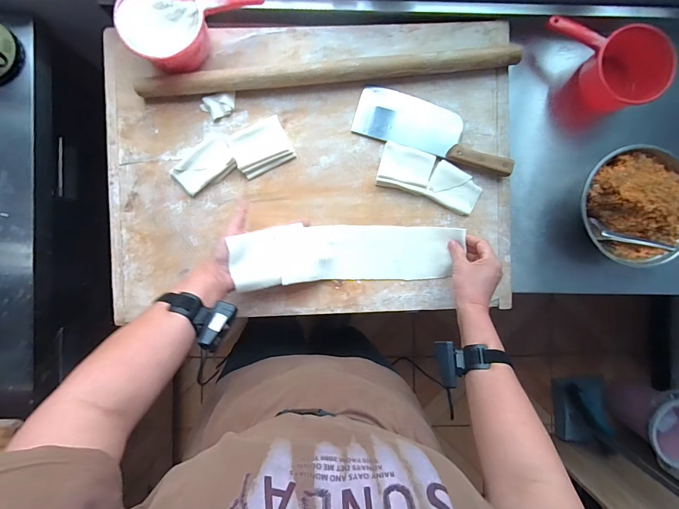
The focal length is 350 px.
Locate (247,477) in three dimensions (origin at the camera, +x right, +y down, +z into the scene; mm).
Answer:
(-70, 171, 272)

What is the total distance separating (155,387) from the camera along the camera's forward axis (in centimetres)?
43.3

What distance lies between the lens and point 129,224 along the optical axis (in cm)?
66.0

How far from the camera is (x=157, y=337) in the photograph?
0.451 meters

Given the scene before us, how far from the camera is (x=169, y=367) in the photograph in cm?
45.7

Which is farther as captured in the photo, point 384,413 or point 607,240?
point 607,240

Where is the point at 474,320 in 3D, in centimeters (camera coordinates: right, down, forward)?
(21.1, 10.2, 53.9)

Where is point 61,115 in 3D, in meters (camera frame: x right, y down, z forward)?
(-0.626, -0.313, 0.784)

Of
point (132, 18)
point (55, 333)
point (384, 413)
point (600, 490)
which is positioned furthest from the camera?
point (600, 490)

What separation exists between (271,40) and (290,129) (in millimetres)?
170

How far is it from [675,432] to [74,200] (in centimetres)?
207.0

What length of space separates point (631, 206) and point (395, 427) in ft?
1.957

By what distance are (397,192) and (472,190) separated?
0.143 m

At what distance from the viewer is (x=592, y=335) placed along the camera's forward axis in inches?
59.41

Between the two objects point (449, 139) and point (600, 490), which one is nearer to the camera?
point (449, 139)

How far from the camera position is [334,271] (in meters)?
0.656

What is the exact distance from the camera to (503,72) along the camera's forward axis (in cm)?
65.2

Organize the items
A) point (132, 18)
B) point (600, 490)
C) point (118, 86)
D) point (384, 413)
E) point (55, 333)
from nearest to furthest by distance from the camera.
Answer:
1. point (384, 413)
2. point (132, 18)
3. point (118, 86)
4. point (55, 333)
5. point (600, 490)

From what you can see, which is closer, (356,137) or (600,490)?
(356,137)

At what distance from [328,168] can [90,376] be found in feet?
1.557

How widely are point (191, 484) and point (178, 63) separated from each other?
24.85 inches

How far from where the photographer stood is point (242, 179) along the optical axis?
25.83 inches

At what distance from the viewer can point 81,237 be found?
2.877ft
